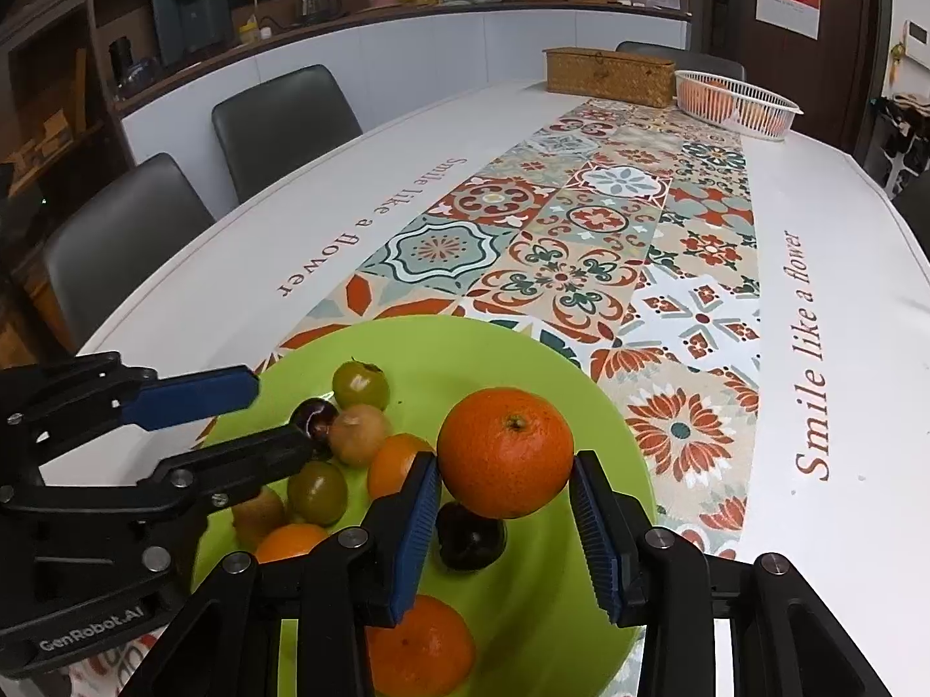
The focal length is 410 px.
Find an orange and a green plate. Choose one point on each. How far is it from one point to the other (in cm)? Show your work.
Orange: pixel (504, 444), depth ≈ 10.4 cm
Green plate: pixel (548, 648), depth ≈ 11.4 cm
Gap across the image ≈ 8.1 cm
Depth gap = 11.4 − 10.4 = 1.0 cm
Straight-line distance = √(gap across the image² + depth gap²) = √(8.1² + 1.0²) = 8.2 cm
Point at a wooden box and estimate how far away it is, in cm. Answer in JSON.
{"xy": [628, 77], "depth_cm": 62.2}
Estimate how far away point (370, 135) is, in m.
0.576
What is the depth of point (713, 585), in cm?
6.5
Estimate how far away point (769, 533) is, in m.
0.145
